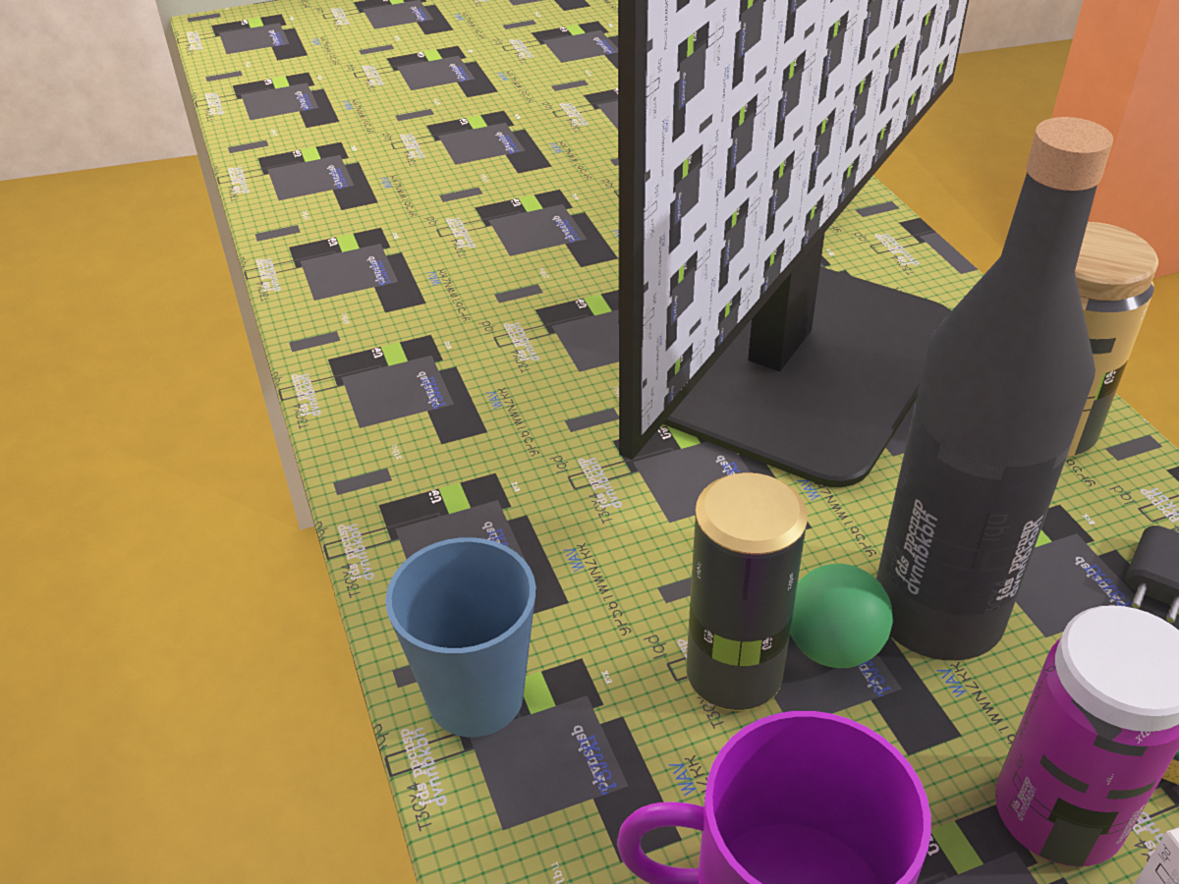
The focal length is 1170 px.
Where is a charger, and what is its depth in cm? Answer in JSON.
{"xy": [1156, 569], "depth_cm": 67.3}
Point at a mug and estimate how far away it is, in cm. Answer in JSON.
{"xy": [797, 809], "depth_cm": 56.7}
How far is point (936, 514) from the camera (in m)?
0.587
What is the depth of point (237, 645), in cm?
172.8
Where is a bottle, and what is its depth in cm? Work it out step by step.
Pixel: (996, 414)
Edges: (924, 361), (1081, 413)
Size in the image = √((1081 − 924)² + (413 − 361)²) = 165 px
True size ≈ 7.4 cm
Depth = focal length × true size ÷ size in the image = 1170 × 7.4 ÷ 165 = 52.5 cm
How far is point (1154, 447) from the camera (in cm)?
77.5
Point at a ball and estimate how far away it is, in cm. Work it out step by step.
Pixel: (840, 616)
Edges: (835, 667), (850, 565)
Size in the image = √((850 − 835)² + (667 − 565)²) = 103 px
True size ≈ 5.5 cm
Depth = focal length × true size ÷ size in the image = 1170 × 5.5 ÷ 103 = 62.5 cm
